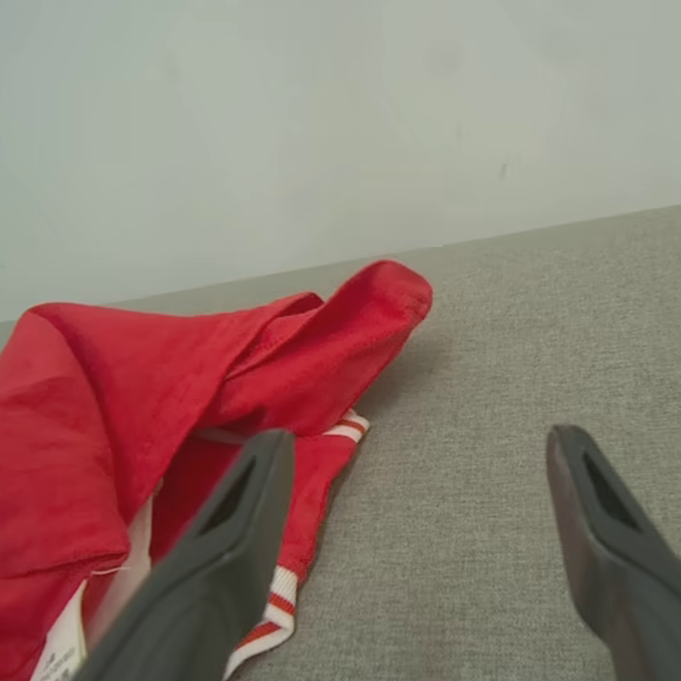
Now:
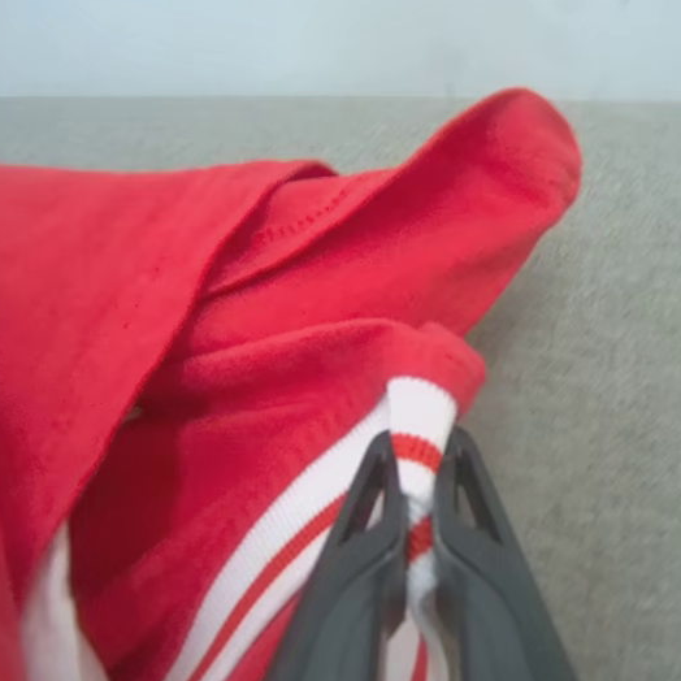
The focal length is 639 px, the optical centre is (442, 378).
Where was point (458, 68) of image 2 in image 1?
[417, 240]
